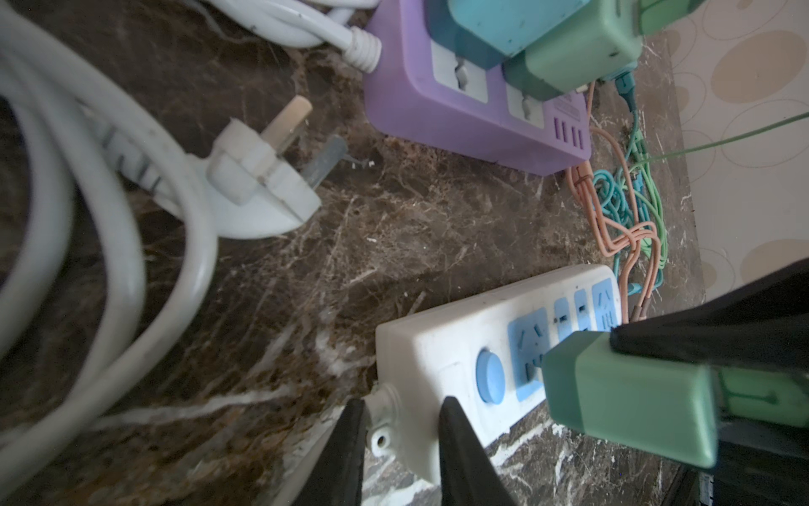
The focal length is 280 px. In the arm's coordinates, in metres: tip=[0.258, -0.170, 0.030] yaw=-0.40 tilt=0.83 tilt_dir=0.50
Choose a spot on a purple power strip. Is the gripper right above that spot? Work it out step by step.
Purple power strip: pixel (419, 111)
Going straight down, the gripper lands at: (385, 409)
Gap right in the picture: about 0.012 m
Gap up in the picture: about 0.108 m
Picture right, in the arm's axes = (cos(yaw), sin(yaw)) = (cos(-0.40), sin(-0.40)) = (0.921, -0.389)
Picture up, in the arm's axes = (-sin(yaw), cos(yaw)) = (0.389, 0.921)
Move = gap right * picture right + gap up * picture up = 0.012 * (0.921, -0.389) + 0.108 * (0.389, 0.921) = (0.053, 0.095) m
Goal = tip + move = (0.258, -0.170) + (0.053, 0.095) = (0.311, -0.075) m
Distance to move = sqrt(0.053^2 + 0.095^2) = 0.109 m
Lined up (within 0.02 m)? 0.109 >= 0.02, so no
